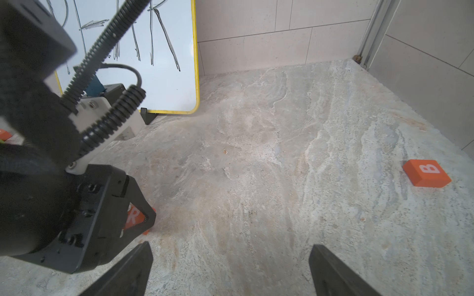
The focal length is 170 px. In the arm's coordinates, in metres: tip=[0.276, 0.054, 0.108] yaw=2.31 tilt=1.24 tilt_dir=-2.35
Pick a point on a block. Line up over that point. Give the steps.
Block: pixel (425, 172)
Spot straight below the gripper: (243, 287)
Error right in the picture: about 0.234 m
Error up in the picture: about 0.106 m
Picture right, in the arm's axes = (cos(yaw), sin(yaw)) = (cos(2.31), sin(2.31)) = (-0.674, 0.739)
Picture up, in the arm's axes = (-sin(yaw), cos(yaw)) = (-0.739, -0.674)
Move = error right * picture right + error up * picture up = 0.234 * (-0.674, 0.739) + 0.106 * (-0.739, -0.674) = (-0.236, 0.101) m
Target = tip + move = (0.276, 0.054) + (-0.236, 0.101) = (0.040, 0.155) m
Length of the move = sqrt((-0.236)^2 + 0.101^2) = 0.257 m
Lined up before the move (within 0.02 m)? 0.257 >= 0.02, so no
